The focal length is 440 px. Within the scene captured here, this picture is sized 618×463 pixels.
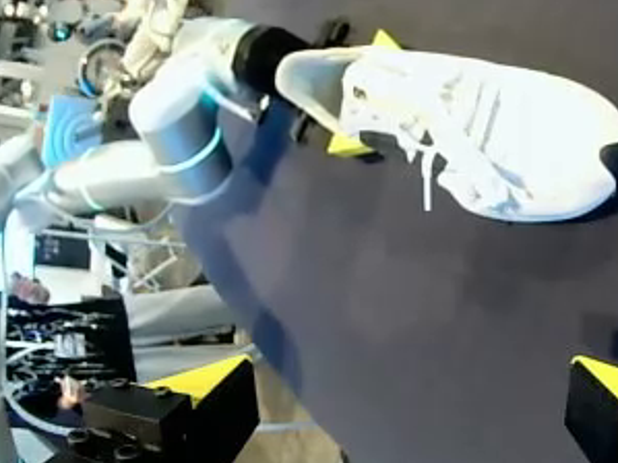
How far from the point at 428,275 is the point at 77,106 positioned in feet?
10.898

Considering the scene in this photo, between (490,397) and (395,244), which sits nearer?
(490,397)

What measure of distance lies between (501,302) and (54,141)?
3.421 metres

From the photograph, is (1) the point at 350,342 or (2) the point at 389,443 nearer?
(2) the point at 389,443

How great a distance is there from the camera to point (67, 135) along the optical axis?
290.9cm

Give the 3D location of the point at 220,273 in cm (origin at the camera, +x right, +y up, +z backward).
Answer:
(-15.9, -7.4, -75.7)

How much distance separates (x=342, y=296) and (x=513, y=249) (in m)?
0.211

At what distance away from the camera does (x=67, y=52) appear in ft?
15.477

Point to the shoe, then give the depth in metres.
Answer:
[488, 133], 0.242 metres

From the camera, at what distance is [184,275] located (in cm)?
347.8

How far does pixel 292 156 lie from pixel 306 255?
138 mm

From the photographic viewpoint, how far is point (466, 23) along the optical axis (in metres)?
0.342

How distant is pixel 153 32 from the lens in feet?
7.998

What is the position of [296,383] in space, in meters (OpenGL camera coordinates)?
(-0.022, -0.191, -0.530)

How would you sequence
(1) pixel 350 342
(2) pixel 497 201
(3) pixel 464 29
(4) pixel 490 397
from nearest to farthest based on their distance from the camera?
(2) pixel 497 201
(4) pixel 490 397
(3) pixel 464 29
(1) pixel 350 342

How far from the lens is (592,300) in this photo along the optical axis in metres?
0.239

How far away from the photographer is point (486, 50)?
0.323 metres

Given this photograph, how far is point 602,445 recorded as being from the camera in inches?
3.01
